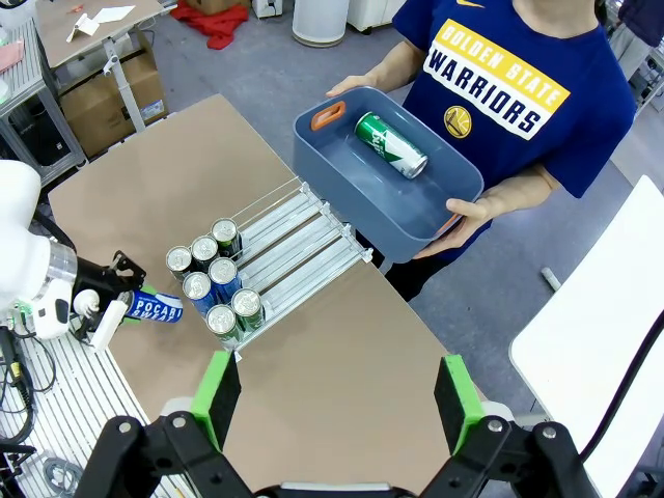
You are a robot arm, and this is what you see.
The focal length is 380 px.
Input: Is the loose green can near (390, 144) farther from the camera than the spot at pixel (381, 42)?
Output: No.
Input: Okay, the spot at pixel (627, 187) versus the spot at pixel (434, 173): which one's closer to the camera?
Output: The spot at pixel (434, 173).
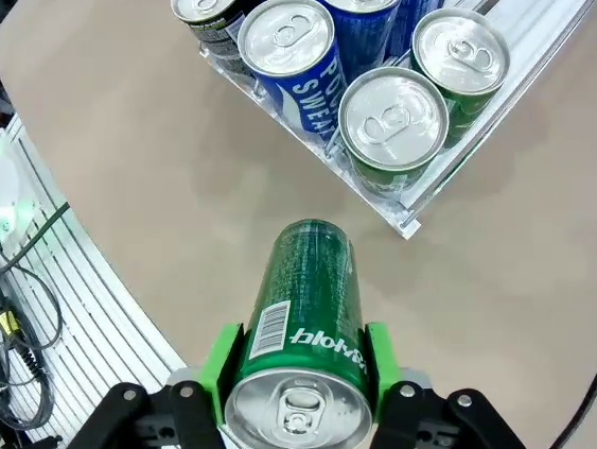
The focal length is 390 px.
Input: Is the dispenser near (413, 224) farther from the camera than the green can near (304, 303)?
Output: Yes.
Input: Okay, the spot at pixel (397, 73) versus the spot at pixel (42, 331): which one's closer to the camera?
Output: The spot at pixel (397, 73).
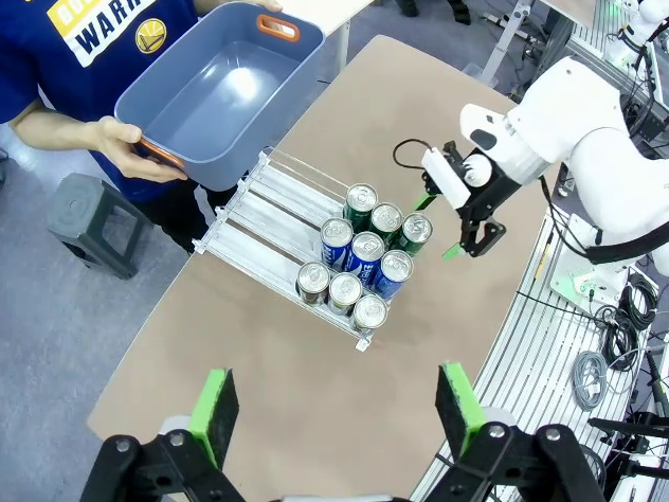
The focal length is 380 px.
Input: Is the dispenser near (270, 209) farther from the camera than the cans near (364, 251)?
Output: Yes.
Input: Okay, the spot at pixel (367, 118) versus the spot at pixel (350, 254): which one's closer to the camera?
Output: The spot at pixel (350, 254).
